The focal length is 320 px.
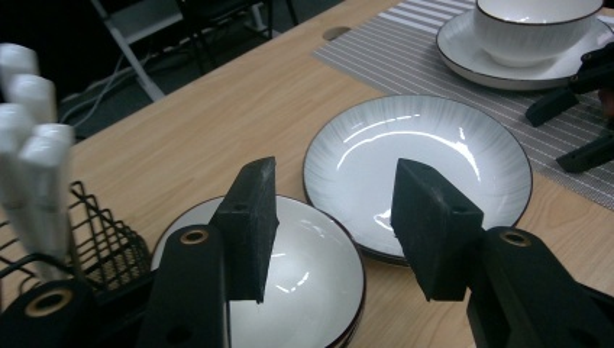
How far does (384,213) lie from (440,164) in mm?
76

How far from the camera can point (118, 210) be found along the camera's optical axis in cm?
34.2

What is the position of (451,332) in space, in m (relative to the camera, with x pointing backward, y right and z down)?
(-0.211, 0.097, 0.107)

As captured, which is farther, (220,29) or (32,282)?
(220,29)

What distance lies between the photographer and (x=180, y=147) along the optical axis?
1.296 ft

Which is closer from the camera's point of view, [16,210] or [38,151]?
[38,151]

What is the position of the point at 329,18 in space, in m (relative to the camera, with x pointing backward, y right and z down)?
(-0.554, 0.039, -0.277)

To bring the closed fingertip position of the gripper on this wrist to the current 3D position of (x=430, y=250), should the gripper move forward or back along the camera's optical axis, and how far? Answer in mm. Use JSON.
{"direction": "back", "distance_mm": 34}

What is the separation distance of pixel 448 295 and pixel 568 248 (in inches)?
8.80

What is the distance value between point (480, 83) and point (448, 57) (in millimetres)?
65

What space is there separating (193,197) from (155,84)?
167.9cm

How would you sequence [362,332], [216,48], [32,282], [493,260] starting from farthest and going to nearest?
[216,48] > [32,282] > [362,332] > [493,260]

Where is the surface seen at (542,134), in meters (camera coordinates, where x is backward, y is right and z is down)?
(-0.305, 0.230, -0.040)

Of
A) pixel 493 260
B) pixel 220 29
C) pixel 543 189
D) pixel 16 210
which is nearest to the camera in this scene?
pixel 493 260

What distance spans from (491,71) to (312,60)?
0.24 meters

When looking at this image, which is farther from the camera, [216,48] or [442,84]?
[216,48]

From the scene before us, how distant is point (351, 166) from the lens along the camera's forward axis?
306 millimetres

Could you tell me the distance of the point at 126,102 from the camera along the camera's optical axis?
1.72m

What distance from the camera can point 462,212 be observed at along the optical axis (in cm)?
7.1

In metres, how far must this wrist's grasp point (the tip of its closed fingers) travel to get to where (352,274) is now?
0.09

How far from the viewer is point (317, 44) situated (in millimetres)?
501

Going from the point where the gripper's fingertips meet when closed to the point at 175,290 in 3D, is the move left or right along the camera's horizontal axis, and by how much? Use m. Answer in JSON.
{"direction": "left", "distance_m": 0.033}

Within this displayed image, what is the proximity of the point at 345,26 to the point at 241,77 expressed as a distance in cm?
19.7

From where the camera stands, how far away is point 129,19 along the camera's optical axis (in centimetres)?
154.9

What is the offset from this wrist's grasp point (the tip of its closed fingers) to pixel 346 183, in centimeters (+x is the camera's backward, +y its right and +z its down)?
(-17.9, 2.7, 0.0)

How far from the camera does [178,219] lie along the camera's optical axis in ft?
0.60

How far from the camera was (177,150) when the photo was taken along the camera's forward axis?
0.39 metres
